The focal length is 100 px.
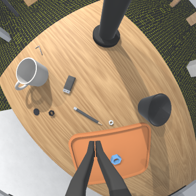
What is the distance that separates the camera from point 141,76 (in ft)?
1.01

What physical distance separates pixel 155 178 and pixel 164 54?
1.29 m

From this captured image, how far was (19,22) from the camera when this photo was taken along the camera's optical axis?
0.82 m

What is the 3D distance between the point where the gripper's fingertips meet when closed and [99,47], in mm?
283

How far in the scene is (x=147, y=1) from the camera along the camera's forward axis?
96.3cm

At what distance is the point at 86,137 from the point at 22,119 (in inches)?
9.15

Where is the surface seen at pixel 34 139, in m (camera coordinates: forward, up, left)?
(0.283, -0.145, 0.223)

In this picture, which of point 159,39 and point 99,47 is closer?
point 99,47

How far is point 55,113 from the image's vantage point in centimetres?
28.8

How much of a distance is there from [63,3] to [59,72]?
4.515ft

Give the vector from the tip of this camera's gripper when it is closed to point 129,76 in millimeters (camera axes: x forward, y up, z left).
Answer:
(182, 130, -103)

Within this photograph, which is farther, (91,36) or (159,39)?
(159,39)

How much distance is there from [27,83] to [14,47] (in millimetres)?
1230

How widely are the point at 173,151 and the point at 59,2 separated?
1.88 meters

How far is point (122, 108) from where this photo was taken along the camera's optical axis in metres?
0.30

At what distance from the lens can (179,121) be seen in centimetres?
32.9

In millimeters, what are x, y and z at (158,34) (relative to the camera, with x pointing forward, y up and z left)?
(984, 840, -820)

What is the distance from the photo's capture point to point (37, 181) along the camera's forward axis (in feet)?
1.14

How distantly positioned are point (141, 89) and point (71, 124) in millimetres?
252

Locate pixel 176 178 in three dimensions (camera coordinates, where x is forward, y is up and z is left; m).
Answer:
(0.355, -0.518, -0.511)

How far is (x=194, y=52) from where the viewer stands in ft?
3.47

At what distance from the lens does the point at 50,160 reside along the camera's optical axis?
588 millimetres
